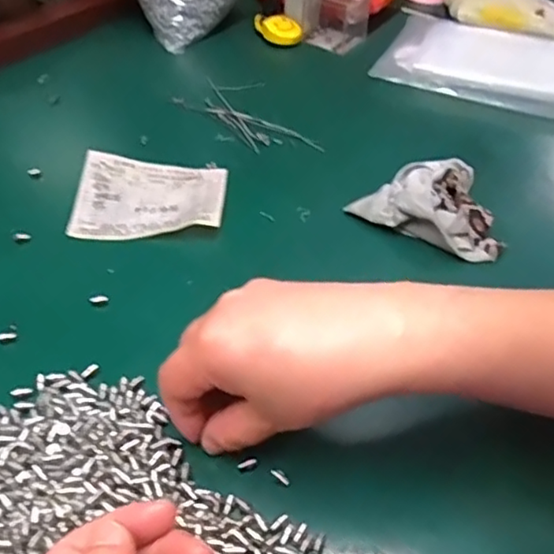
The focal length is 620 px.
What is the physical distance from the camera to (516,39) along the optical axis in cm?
67.4

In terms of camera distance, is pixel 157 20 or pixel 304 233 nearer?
pixel 304 233

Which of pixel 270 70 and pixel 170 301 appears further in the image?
pixel 270 70

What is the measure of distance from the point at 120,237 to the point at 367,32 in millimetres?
436

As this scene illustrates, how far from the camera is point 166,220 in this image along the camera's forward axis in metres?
0.456

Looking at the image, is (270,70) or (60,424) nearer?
(60,424)

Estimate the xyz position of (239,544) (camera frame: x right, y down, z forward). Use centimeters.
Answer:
(-1.7, 12.2, 28.2)

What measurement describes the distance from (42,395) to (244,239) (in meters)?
0.177

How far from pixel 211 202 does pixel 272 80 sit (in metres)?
0.269

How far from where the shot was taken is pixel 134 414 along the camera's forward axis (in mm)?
333

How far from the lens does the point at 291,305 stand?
0.885 feet

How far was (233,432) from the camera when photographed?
0.990 ft

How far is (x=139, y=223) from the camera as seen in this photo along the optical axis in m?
0.458

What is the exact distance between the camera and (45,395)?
342 millimetres

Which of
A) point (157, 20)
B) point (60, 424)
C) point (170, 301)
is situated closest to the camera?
point (60, 424)

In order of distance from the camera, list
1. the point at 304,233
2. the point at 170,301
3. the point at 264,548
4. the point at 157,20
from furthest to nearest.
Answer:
the point at 157,20 > the point at 304,233 > the point at 170,301 > the point at 264,548

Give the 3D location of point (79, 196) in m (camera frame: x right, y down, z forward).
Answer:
(-0.149, -0.061, 0.470)

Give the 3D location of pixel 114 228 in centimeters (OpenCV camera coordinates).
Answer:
(-11.8, -3.6, 45.3)

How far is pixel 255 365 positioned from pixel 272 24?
0.535 m

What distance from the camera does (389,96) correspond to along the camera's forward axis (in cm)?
63.0

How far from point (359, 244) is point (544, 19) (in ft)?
1.490

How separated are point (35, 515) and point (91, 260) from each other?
0.194m

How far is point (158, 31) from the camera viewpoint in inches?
26.88
